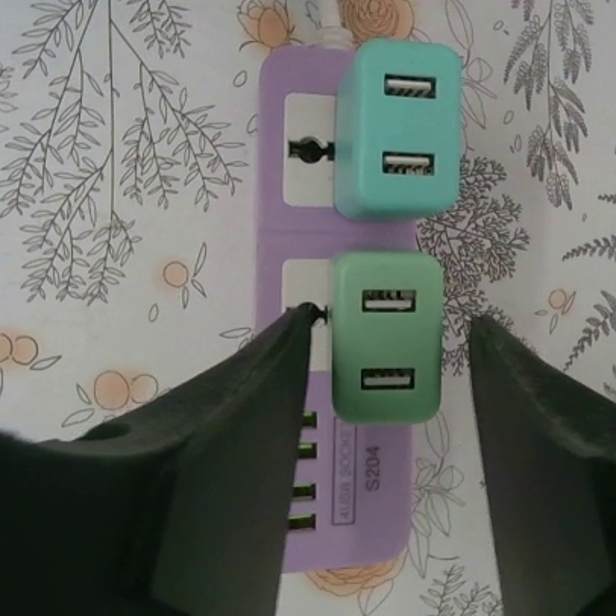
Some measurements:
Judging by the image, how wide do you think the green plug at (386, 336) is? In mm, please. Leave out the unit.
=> 26
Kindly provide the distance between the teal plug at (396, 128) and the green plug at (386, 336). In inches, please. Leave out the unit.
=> 1.9
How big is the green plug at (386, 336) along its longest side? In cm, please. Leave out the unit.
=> 4.0
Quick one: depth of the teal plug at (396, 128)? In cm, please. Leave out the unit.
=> 13.8
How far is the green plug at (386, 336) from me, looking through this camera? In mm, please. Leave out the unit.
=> 137
